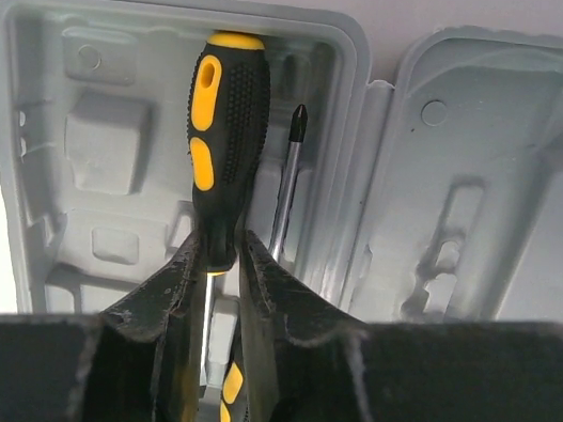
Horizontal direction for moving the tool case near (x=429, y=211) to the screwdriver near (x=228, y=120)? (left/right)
left
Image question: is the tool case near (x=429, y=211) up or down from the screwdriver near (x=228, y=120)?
down
